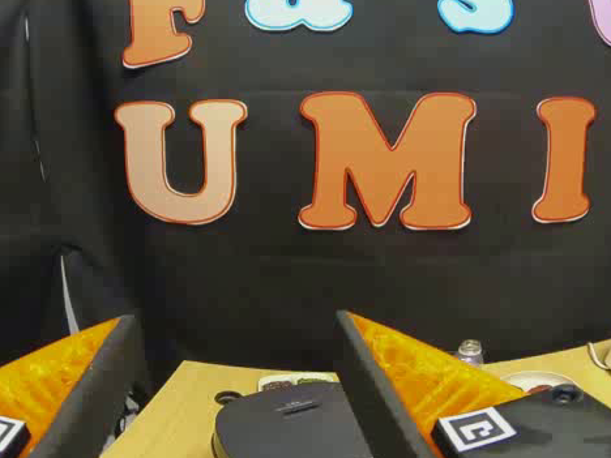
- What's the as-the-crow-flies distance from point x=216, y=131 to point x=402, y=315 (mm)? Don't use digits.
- Five hundred ninety-five millimetres
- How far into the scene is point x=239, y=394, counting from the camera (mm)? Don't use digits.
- Seven hundred eighty millimetres
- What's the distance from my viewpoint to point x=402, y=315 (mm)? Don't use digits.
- Eight hundred seventy-six millimetres
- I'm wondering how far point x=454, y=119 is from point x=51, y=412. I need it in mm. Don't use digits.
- Eight hundred eighteen millimetres
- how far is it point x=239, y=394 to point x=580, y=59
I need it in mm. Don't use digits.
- One thousand seventy-three millimetres
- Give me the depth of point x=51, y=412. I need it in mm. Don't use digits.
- Eighty-two millimetres
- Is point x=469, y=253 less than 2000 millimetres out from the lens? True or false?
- True
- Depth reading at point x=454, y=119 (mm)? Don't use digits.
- Seven hundred fifty-nine millimetres
